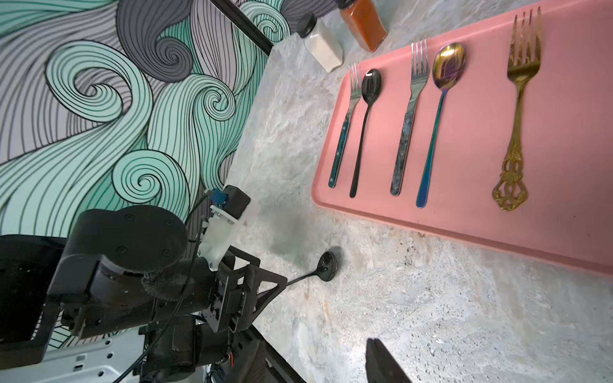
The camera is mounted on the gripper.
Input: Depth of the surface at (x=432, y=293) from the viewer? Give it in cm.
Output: 23.7cm.
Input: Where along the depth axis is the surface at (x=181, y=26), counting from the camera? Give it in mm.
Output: 591mm.
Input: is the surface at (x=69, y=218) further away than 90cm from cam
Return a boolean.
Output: False
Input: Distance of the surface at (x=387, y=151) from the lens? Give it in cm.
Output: 29.8cm.
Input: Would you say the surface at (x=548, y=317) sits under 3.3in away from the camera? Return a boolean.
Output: False
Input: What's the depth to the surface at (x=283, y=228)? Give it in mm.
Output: 406mm.
